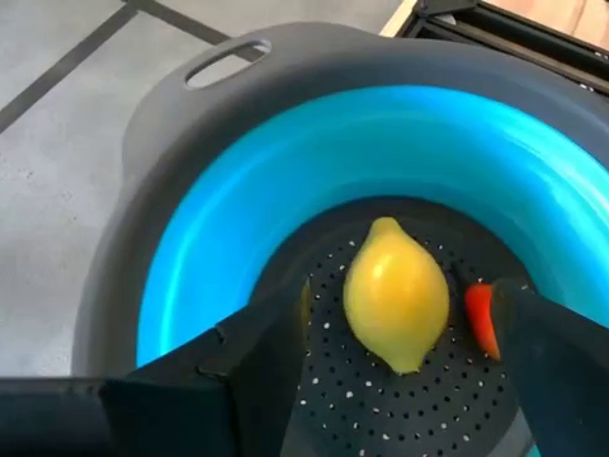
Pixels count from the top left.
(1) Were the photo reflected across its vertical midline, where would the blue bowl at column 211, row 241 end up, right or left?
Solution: right
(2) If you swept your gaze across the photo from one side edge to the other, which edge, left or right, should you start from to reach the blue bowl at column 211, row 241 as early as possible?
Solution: left
